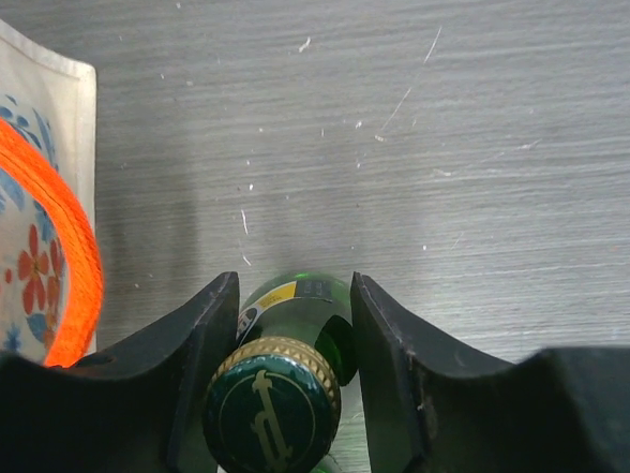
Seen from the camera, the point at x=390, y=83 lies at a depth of 29.8 centimetres.
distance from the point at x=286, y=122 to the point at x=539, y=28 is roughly 19.3 centimetres
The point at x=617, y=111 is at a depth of 29.2 centimetres.
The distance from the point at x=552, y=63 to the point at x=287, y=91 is 18.7 centimetres.
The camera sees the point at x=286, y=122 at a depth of 29.6 centimetres.
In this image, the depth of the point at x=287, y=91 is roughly 29.9 centimetres.
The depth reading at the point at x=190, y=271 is 28.4 centimetres.
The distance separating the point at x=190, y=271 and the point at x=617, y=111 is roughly 31.3 centimetres.
